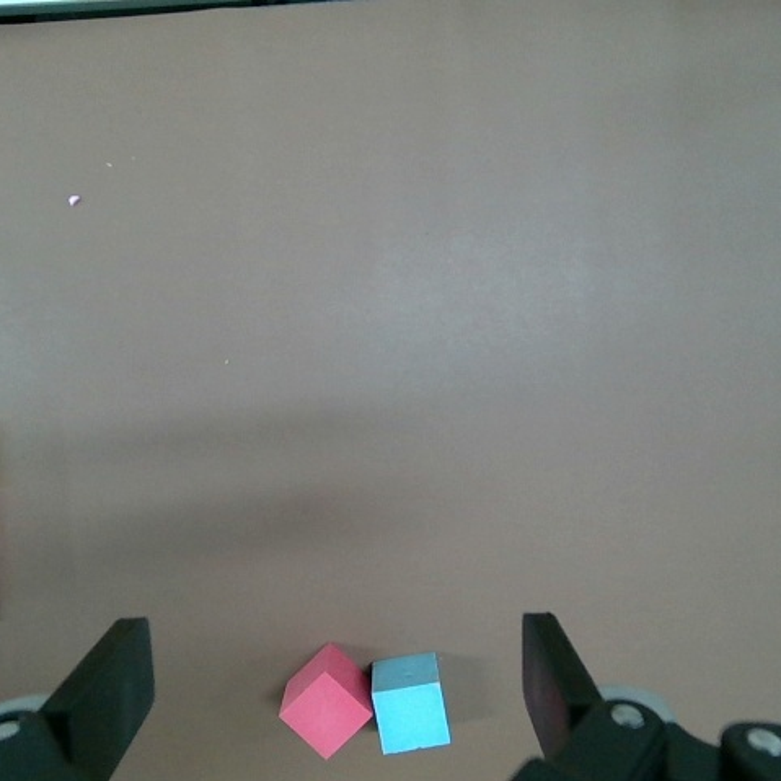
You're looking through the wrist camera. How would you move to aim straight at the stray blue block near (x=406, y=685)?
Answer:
Right 3.8 cm, down 24.6 cm.
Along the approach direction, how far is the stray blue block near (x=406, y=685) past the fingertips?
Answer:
37.3 cm.
